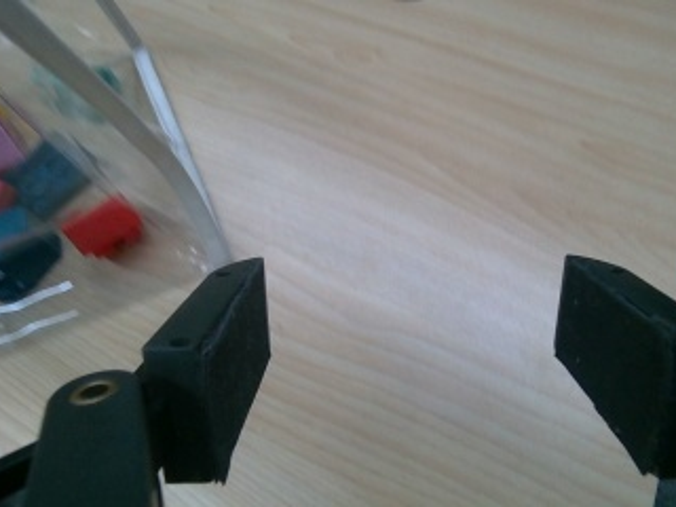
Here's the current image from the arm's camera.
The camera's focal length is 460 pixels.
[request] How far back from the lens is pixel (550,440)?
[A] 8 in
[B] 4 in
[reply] [A] 8 in
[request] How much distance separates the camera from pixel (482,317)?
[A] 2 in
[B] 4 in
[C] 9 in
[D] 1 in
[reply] [C] 9 in
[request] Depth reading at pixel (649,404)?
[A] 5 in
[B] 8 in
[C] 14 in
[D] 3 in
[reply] [D] 3 in
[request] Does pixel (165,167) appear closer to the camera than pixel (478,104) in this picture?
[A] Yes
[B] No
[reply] [A] Yes
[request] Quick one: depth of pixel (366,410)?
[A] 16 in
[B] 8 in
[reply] [B] 8 in
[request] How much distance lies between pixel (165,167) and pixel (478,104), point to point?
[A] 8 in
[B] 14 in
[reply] [A] 8 in
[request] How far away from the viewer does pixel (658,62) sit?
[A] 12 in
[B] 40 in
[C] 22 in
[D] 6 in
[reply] [A] 12 in
